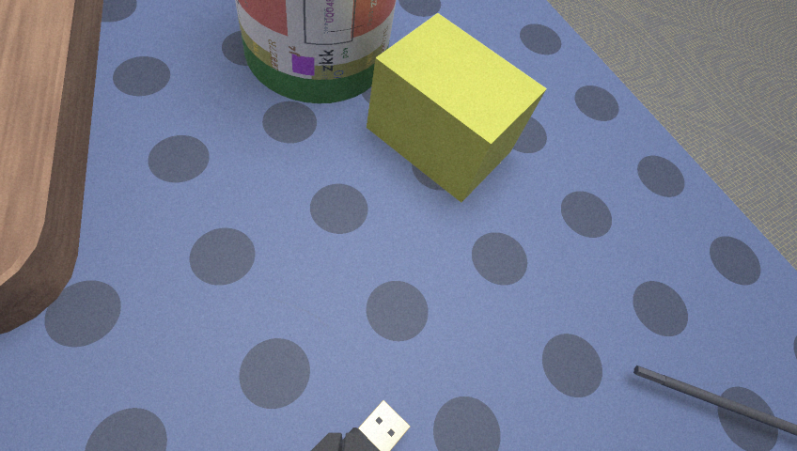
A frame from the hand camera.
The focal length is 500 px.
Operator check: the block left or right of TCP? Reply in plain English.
right
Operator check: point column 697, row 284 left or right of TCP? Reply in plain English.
right
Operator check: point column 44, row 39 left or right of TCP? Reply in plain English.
left
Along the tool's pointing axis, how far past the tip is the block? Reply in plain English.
Roughly 3.4 in ahead of the tips.
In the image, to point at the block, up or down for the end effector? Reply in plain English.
Nudge it up.
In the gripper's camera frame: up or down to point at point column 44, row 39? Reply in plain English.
Needs to go up.
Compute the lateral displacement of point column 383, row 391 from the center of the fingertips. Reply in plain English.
0.3 in to the right, approximately.
